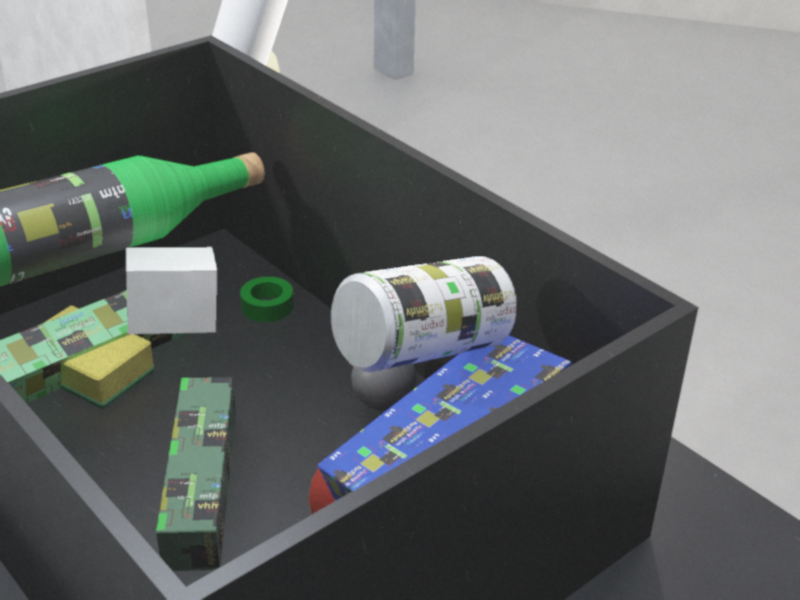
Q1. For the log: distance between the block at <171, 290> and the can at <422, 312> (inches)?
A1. about 12.4 inches

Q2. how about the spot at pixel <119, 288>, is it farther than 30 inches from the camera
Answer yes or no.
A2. yes

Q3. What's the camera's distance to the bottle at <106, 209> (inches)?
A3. about 37.4 inches

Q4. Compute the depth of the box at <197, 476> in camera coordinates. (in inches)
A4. about 33.7 inches

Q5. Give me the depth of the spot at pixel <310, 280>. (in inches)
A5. about 44.2 inches

